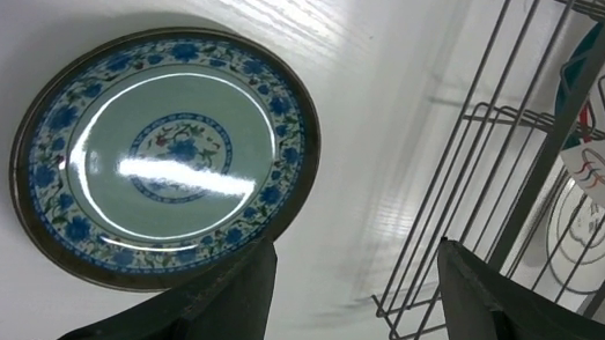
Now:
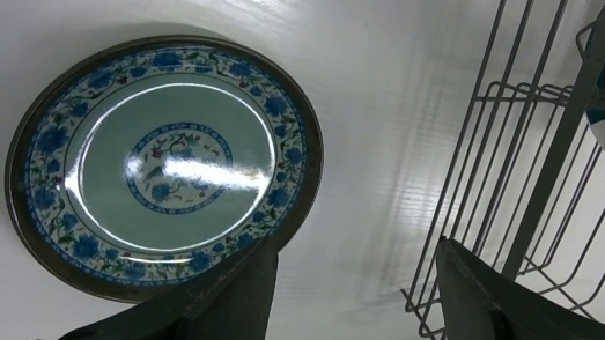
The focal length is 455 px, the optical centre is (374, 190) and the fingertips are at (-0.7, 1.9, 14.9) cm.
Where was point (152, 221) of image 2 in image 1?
[146, 208]
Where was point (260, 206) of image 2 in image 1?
[252, 202]
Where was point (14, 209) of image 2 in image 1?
[16, 185]
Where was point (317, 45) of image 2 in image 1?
[325, 52]
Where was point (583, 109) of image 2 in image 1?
[565, 136]
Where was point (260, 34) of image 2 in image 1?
[274, 35]
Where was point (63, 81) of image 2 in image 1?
[84, 61]
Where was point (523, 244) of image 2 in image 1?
[501, 256]
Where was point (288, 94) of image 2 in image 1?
[294, 95]
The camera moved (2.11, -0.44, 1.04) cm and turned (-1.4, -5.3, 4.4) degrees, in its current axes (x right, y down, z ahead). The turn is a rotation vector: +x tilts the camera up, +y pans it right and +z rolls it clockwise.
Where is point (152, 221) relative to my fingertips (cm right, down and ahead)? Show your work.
Same point in image 1: (146, 208)
Lens distortion: small
Corrected for the turn = (146, 208) rotated by (1.4, 5.3, -4.4) degrees = (198, 212)
Disparity in x = 198 − 152 = 46 px
Pixels from centre = 198 − 374 = -176 px
Depth = (focal length × move right − pixels from centre × move ahead) ÷ disparity = (455 × 2.11 − (-176) × 1.04) ÷ 46 = (960.05 − (-183.04)) ÷ 46 = 1143.09 ÷ 46 = 24.8 cm
Right of the camera = (x − centre x) × depth ÷ focal length = (152 − 374) × 24.8 ÷ 455 = -12.1 cm
Down from the camera = (y − centre y) × depth ÷ focal length = (221 − 190) × 24.8 ÷ 455 = 1.7 cm
From the fingertips = (right, down, depth) − fingertips = (-12.1, 1.7, 24.8) − (-0.7, 1.9, 14.9) = (-11.4, -0.2, 9.9) cm
Between the fingers? no
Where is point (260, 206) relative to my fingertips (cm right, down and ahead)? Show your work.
Same point in image 1: (252, 202)
Lens distortion: small
Corrected for the turn = (252, 202) rotated by (1.4, 5.3, -4.4) degrees = (297, 198)
Disparity in x = 297 − 260 = 37 px
Pixels from centre = 297 − 374 = -77 px
Depth = (focal length × move right − pixels from centre × move ahead) ÷ disparity = (455 × 2.11 − (-77) × 1.04) ÷ 37 = (960.05 − (-80.08)) ÷ 37 = 1040.13 ÷ 37 = 28.1 cm
Right of the camera = (x − centre x) × depth ÷ focal length = (260 − 374) × 28.1 ÷ 455 = -7.0 cm
Down from the camera = (y − centre y) × depth ÷ focal length = (206 − 190) × 28.1 ÷ 455 = 1.0 cm
From the fingertips = (right, down, depth) − fingertips = (-7.0, 1.0, 28.1) − (-0.7, 1.9, 14.9) = (-6.3, -0.9, 13.2) cm
Between the fingers? no
